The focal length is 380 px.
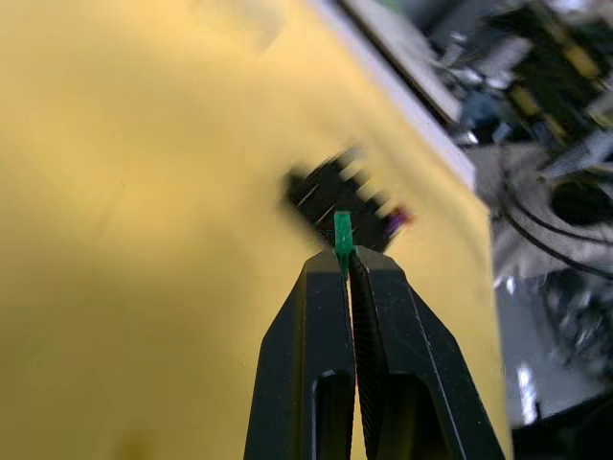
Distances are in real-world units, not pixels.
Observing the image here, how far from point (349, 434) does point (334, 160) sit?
6.76 inches

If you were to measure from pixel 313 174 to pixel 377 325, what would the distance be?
15.3 centimetres

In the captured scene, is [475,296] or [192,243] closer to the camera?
[192,243]

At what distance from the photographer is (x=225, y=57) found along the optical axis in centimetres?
24.5

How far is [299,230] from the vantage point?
0.197 meters

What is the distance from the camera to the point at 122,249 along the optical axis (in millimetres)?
126

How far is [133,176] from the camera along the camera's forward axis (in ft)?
0.478

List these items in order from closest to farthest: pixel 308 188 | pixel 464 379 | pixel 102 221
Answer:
pixel 464 379 → pixel 102 221 → pixel 308 188

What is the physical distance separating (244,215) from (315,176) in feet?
0.175

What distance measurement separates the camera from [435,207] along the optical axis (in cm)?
34.9

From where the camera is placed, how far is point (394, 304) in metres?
0.069

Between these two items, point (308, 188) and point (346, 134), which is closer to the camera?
point (308, 188)

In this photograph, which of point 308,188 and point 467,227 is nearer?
point 308,188

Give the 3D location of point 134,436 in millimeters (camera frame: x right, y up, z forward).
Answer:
(-45, -53, 97)

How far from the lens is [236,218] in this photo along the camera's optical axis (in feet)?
0.555

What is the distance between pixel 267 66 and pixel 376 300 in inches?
9.81

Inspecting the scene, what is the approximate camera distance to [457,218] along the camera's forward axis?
375 mm

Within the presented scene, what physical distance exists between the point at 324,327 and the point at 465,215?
0.368m

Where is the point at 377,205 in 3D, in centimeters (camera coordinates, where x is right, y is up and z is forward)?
(4.1, 1.4, 21.8)

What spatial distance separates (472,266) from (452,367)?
297mm

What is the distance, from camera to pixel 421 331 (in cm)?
6.5

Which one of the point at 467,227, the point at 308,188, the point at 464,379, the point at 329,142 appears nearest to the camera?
the point at 464,379

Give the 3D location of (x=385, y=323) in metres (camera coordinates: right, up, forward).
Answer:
(0.014, -0.016, 0.065)
